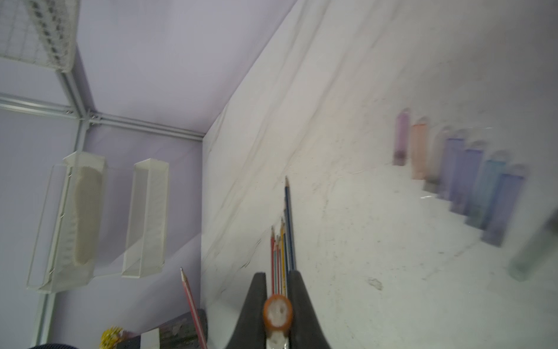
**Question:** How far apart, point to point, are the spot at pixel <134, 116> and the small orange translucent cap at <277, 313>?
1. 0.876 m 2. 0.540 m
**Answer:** 1

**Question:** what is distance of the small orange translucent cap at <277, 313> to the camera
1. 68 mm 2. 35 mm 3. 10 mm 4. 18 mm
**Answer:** 1

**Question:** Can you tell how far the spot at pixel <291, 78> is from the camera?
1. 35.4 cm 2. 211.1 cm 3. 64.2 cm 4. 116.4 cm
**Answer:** 1

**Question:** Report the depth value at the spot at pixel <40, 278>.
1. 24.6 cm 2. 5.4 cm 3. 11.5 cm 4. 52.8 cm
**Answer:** 4

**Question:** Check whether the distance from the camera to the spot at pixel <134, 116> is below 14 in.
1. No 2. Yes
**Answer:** 1

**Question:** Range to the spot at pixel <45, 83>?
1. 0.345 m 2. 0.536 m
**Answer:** 2

